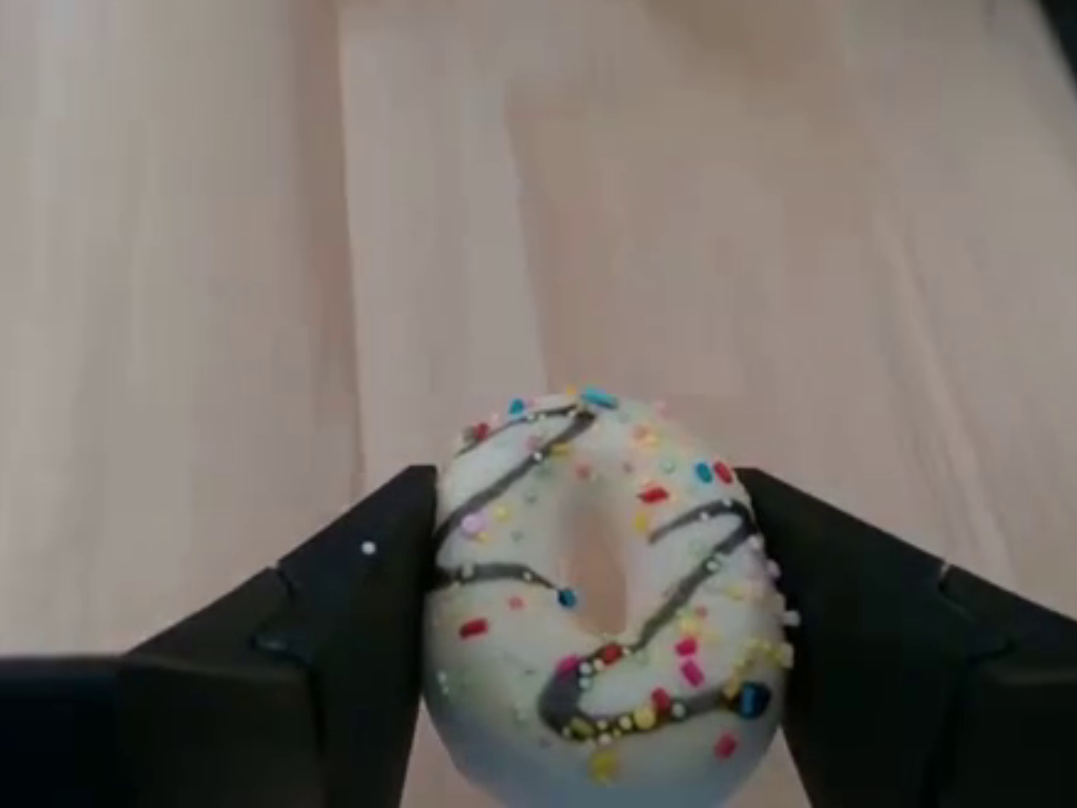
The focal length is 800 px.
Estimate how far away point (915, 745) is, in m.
0.065
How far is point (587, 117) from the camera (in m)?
0.214
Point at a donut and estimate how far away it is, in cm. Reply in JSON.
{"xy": [614, 710], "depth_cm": 7.9}
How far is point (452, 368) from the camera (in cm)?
19.2
